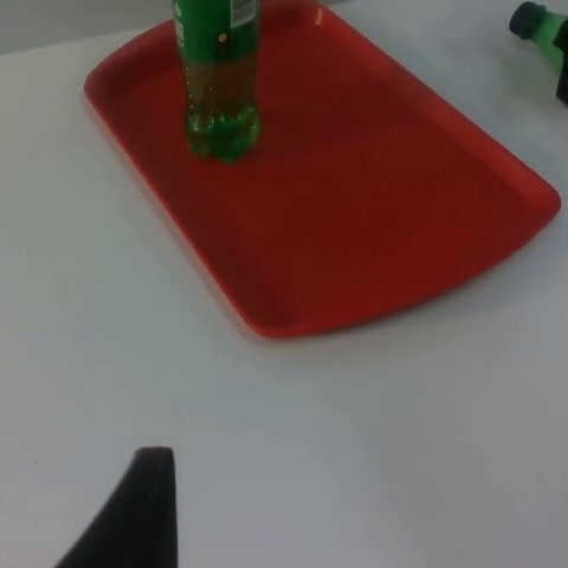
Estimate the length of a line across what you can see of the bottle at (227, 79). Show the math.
Actual size ~ 5.3 cm
Edge pixels: (183, 80), (254, 79)
Size in the image = sqrt((254 - 183)**2 + (80 - 79)**2) = 71 px
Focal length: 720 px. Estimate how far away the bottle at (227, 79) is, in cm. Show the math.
Distance from the camera = focal length * actual size / size in the image = 720 * 5.3 / 71 = 53.7 cm
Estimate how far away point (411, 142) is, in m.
0.593
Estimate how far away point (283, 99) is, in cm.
64.0
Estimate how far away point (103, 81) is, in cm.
65.1
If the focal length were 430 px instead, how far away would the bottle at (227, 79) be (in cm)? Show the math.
Distance from the camera = focal length * actual size / size in the image = 430 * 5.3 / 71 = 32.1 cm
